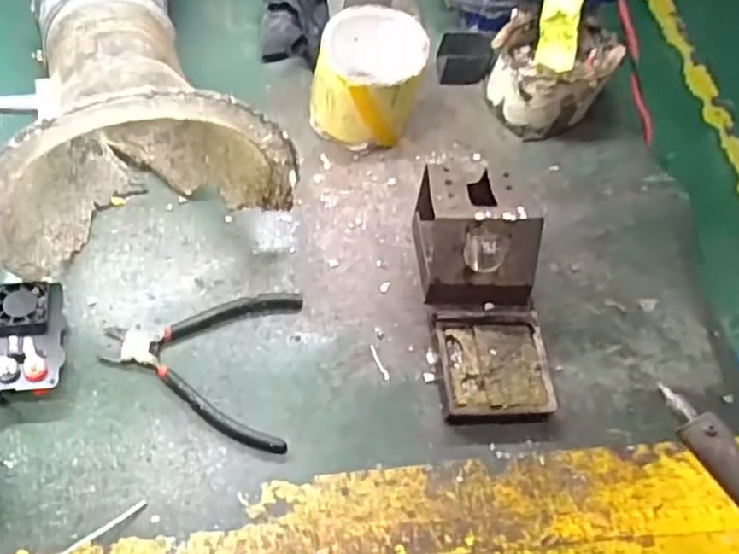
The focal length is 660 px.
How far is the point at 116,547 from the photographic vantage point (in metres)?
0.39

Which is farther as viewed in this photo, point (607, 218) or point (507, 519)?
point (607, 218)

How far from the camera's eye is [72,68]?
0.44 metres

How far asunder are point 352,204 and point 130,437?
0.835 feet

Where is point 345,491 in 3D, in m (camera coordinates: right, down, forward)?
(-0.018, 0.144, 0.442)

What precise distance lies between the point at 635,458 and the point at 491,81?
12.57 inches

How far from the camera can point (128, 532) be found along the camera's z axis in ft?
1.30

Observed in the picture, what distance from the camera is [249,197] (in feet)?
1.61

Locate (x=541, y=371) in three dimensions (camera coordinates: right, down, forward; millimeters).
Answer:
(112, 66, 488)

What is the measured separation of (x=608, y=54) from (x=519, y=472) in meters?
0.33

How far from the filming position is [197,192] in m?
0.52

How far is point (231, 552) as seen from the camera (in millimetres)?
407

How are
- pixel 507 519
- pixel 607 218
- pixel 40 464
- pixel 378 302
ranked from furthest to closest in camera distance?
pixel 607 218 > pixel 378 302 > pixel 507 519 > pixel 40 464

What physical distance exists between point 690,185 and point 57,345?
143.9 centimetres

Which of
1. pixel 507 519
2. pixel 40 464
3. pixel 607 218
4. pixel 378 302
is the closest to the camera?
pixel 40 464

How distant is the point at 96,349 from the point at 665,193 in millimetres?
443

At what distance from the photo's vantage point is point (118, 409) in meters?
0.43

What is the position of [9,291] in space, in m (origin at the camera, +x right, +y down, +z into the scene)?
(-0.261, 0.010, 0.436)

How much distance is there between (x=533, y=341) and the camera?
1.635ft

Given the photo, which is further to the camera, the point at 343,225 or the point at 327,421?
the point at 343,225

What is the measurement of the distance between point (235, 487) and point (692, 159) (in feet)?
4.64

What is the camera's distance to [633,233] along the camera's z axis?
0.57m

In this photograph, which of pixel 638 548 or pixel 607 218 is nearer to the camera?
pixel 638 548
